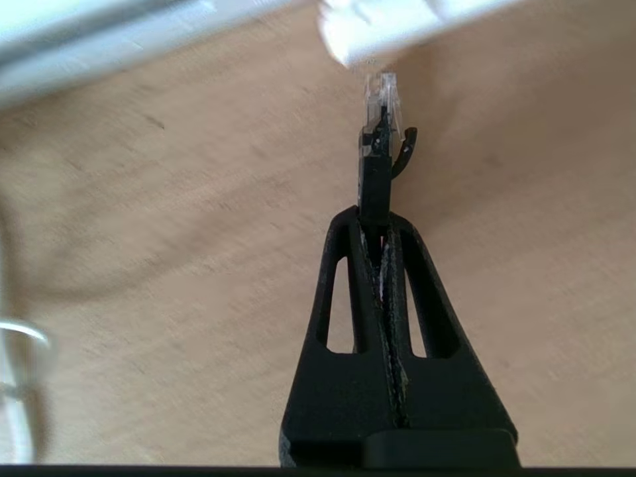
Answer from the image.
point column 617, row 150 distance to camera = 146 mm
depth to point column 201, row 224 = 148 mm
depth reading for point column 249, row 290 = 150 mm
